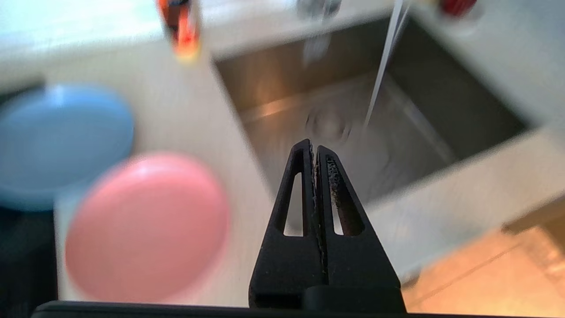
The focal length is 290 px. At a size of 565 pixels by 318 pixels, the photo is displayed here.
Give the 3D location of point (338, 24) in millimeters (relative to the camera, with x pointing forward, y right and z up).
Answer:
(630, 120, 302)

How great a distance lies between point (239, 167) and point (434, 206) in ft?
0.995

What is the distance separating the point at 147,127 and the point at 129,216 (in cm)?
15.6

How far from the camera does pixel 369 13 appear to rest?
0.653 m

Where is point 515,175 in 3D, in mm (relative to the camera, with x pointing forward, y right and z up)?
(472, 382, -21)

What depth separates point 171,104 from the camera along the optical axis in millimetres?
511

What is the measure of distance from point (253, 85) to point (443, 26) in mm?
464

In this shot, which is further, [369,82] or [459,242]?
[369,82]

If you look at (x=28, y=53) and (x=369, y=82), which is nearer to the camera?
(x=28, y=53)

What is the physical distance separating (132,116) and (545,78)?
80.1cm

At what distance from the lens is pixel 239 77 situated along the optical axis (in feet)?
2.034

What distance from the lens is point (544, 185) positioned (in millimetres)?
464

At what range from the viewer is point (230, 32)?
605mm

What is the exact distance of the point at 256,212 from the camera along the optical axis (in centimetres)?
41.6

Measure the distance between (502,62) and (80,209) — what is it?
0.829 metres

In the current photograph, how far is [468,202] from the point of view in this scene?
1.453 feet

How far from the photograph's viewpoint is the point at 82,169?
1.448ft

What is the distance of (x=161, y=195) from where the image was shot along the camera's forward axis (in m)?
0.429

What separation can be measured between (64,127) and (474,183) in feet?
2.212

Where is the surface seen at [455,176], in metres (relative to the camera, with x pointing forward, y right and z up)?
(0.465, 0.279, -0.021)

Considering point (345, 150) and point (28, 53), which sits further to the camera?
point (345, 150)
